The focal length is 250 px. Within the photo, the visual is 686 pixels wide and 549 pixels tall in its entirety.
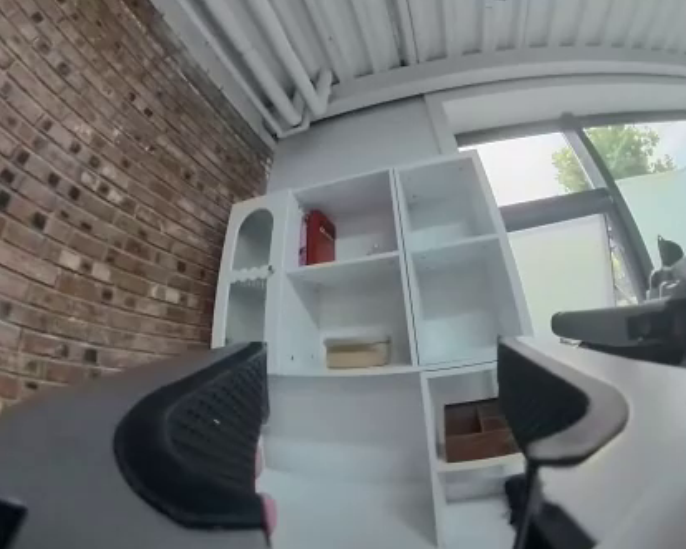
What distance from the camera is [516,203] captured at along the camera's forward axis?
1191 mm

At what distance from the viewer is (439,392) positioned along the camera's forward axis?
86.8 cm

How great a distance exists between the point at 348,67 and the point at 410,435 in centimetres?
198.1

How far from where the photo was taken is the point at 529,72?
94.8 cm

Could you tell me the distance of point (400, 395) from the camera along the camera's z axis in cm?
91.8

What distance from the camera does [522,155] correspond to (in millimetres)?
1262

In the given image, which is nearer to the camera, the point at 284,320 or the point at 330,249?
the point at 284,320

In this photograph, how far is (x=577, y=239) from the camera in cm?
101.6

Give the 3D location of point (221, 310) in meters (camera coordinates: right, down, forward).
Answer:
(-0.439, 0.139, 0.897)

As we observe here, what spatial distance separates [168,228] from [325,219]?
614 mm

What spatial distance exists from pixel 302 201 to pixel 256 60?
72.5 cm

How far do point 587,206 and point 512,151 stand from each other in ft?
2.03

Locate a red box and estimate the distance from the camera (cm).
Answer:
[315,238], 94.2 cm

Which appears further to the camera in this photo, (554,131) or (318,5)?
(554,131)

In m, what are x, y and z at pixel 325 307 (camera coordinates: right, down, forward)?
(-0.071, 0.133, 1.024)

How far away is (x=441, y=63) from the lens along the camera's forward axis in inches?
44.47

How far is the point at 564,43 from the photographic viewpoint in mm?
793
